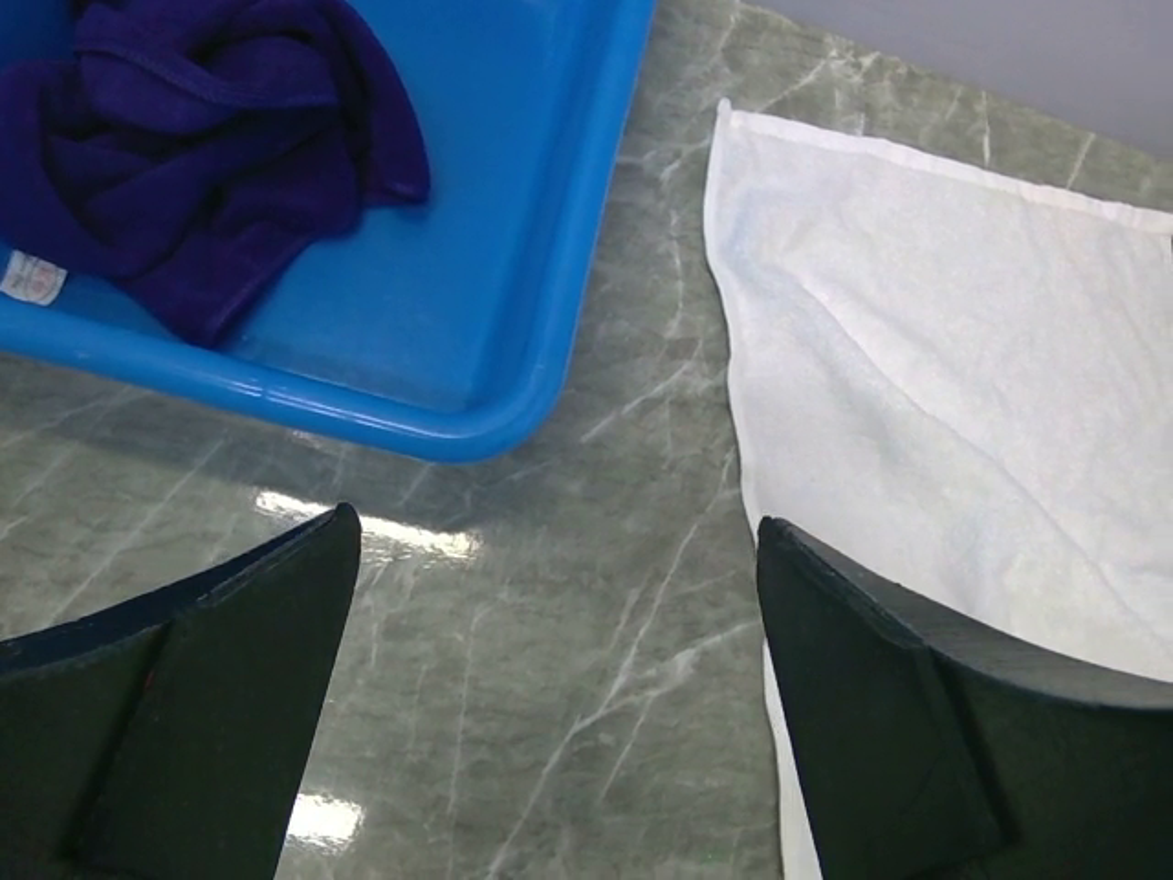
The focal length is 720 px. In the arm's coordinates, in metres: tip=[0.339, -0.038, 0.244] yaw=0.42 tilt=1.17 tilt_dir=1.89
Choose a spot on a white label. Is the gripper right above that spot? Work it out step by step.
White label: pixel (33, 283)
Spot straight below the gripper: (476, 599)
Offset right in the image ~ -0.230 m
Offset up in the image ~ 0.150 m
Image right, in the arm's axes = (cos(yaw), sin(yaw)) = (cos(0.42), sin(0.42)) = (0.913, 0.408)
Image up, in the arm's axes = (-sin(yaw), cos(yaw)) = (-0.408, 0.913)
Move = offset right * image right + offset up * image up = -0.230 * (0.913, 0.408) + 0.150 * (-0.408, 0.913) = (-0.271, 0.043) m
New position = tip + move = (0.339, -0.038) + (-0.271, 0.043) = (0.068, 0.005) m
Length of the move = sqrt((-0.271)**2 + 0.043**2) = 0.274 m
Lined up (within 0.02 m)? 0.274 >= 0.02, so no
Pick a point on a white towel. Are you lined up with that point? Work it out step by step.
White towel: pixel (950, 330)
Spot straight below the gripper: (476, 599)
Offset right in the image ~ 0.293 m
Offset up in the image ~ 0.176 m
Image right, in the arm's axes = (cos(yaw), sin(yaw)) = (cos(0.42), sin(0.42)) = (0.913, 0.408)
Image up, in the arm's axes = (-sin(yaw), cos(yaw)) = (-0.408, 0.913)
Move = offset right * image right + offset up * image up = 0.293 * (0.913, 0.408) + 0.176 * (-0.408, 0.913) = (0.196, 0.280) m
New position = tip + move = (0.339, -0.038) + (0.196, 0.280) = (0.535, 0.242) m
Length of the move = sqrt(0.196**2 + 0.280**2) = 0.342 m
Lined up (within 0.02 m)? 0.342 >= 0.02, so no
